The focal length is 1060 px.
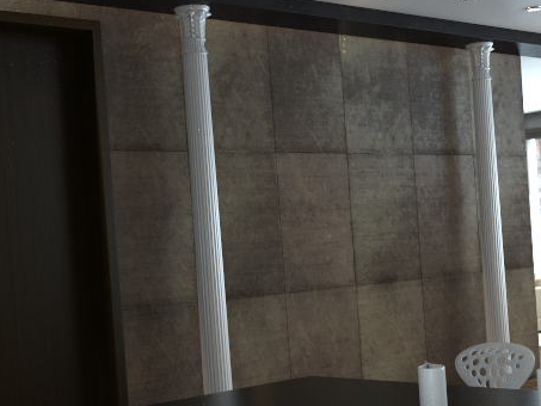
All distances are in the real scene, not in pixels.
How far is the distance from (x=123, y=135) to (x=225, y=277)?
1199 millimetres

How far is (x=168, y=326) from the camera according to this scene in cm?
685

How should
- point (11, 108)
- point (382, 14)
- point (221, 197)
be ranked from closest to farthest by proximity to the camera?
point (11, 108) → point (221, 197) → point (382, 14)

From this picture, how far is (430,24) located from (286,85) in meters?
1.29

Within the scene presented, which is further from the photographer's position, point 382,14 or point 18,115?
point 382,14

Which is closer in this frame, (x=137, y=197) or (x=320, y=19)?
(x=137, y=197)

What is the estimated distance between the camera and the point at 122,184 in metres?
6.70

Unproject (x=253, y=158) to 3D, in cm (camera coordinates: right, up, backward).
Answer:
(-12, 31, -743)

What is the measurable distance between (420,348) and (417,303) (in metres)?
0.36

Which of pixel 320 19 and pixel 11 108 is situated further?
pixel 320 19

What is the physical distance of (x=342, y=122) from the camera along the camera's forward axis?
802 cm

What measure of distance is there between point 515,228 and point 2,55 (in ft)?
15.9

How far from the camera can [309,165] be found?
7.77 m

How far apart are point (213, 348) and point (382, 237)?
2064 millimetres

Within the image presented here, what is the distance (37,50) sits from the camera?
6661 millimetres

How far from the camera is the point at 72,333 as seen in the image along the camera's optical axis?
6651 millimetres

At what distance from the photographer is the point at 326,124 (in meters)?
7.91

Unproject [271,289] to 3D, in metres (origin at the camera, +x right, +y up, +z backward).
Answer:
(0.01, -0.61, -7.44)

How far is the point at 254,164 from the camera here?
743cm

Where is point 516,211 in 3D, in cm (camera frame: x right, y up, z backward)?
(219, -8, -937)

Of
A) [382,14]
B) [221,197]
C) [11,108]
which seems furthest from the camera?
[382,14]

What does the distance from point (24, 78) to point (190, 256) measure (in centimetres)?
154

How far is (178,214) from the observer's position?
6970 millimetres
